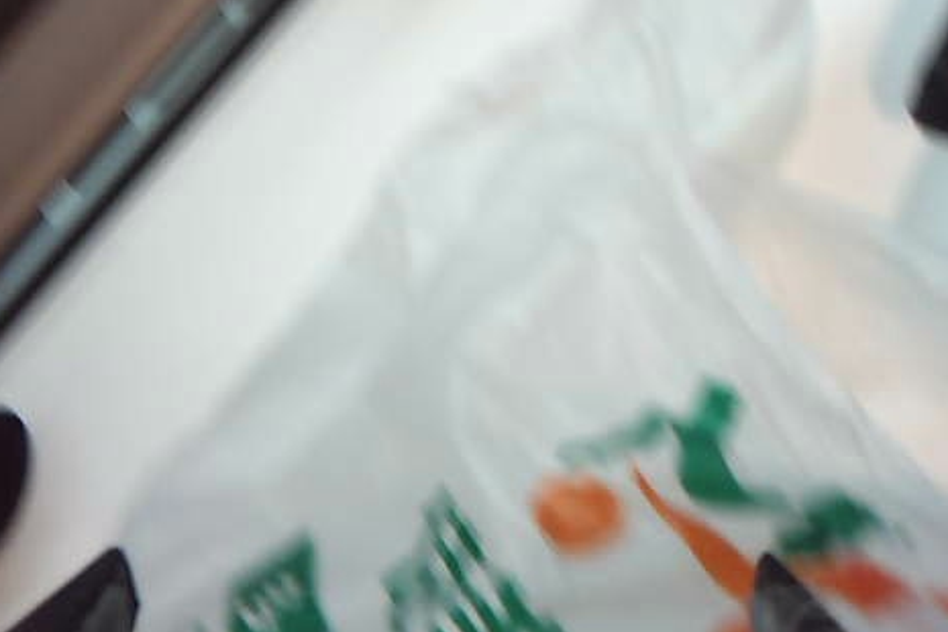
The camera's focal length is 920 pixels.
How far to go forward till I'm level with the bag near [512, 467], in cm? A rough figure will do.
About 18 centimeters along the axis.

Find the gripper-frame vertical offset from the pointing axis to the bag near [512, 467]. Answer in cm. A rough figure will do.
Go 16 centimeters down.

